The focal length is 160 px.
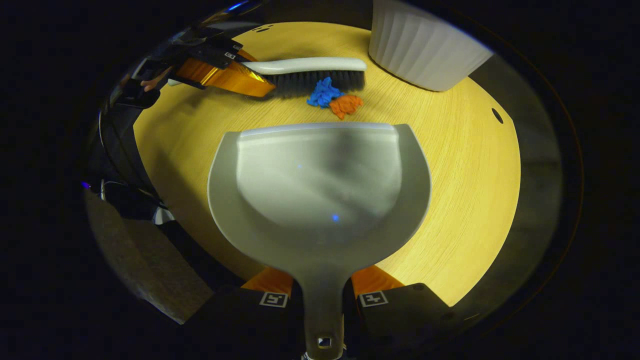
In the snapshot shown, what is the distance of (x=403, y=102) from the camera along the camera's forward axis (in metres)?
0.18

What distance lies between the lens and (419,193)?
13.1 centimetres

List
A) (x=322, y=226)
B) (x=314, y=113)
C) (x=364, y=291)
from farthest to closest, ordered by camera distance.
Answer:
1. (x=314, y=113)
2. (x=322, y=226)
3. (x=364, y=291)

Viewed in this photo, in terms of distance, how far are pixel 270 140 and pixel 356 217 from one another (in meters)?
0.14

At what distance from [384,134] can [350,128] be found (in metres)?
0.04

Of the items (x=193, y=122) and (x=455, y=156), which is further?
(x=193, y=122)

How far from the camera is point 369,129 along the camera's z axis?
16.4cm

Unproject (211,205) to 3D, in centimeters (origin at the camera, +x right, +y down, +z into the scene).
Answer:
(-10.1, 2.3, 12.0)

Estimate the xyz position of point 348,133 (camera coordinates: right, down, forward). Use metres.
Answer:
(0.030, -0.064, 0.167)

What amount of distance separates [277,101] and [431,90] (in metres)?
0.26

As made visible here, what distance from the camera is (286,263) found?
108mm

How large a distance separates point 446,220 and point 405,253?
7.5 centimetres

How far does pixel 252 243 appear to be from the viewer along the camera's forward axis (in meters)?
0.12

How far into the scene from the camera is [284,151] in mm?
170

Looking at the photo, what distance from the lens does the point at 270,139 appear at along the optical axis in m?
0.17

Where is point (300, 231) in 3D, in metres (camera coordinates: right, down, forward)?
(-0.021, 0.055, 0.156)

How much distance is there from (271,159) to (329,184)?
0.237 feet

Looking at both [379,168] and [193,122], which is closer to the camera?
[379,168]

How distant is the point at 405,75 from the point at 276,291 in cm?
33.2

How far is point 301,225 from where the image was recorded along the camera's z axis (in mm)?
158

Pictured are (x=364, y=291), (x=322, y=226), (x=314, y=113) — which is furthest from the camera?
(x=314, y=113)

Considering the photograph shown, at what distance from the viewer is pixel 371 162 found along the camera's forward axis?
166 mm
